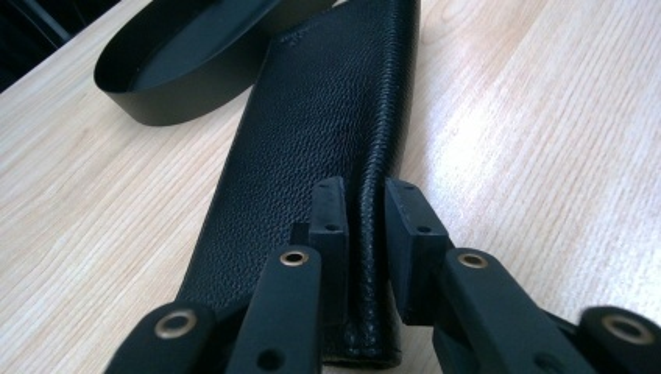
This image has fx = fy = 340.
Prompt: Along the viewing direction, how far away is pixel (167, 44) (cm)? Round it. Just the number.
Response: 31

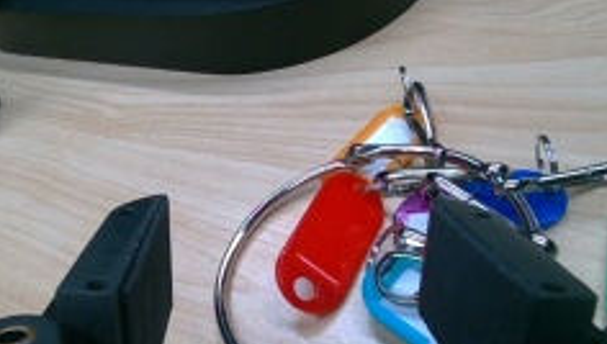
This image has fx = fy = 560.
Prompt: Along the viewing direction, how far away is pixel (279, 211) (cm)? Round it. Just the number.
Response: 19

